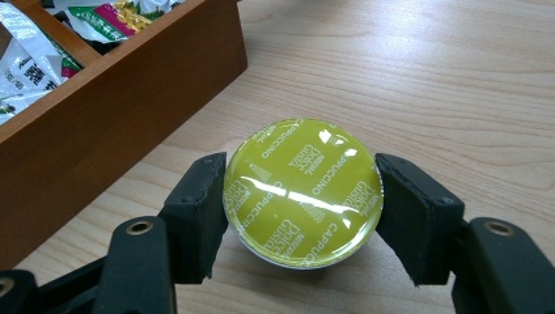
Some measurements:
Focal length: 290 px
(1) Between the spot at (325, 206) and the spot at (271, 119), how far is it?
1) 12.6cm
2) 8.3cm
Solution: 2)
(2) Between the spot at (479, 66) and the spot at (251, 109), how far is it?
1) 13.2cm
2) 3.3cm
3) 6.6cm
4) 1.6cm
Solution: 1)
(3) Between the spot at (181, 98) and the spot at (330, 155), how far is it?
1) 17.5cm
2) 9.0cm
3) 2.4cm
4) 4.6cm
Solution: 2)
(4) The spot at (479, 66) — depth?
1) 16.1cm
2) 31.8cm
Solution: 1)
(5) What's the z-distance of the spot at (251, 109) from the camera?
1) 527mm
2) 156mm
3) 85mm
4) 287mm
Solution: 2)
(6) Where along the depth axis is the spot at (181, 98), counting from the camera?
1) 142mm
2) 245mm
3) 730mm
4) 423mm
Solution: 1)
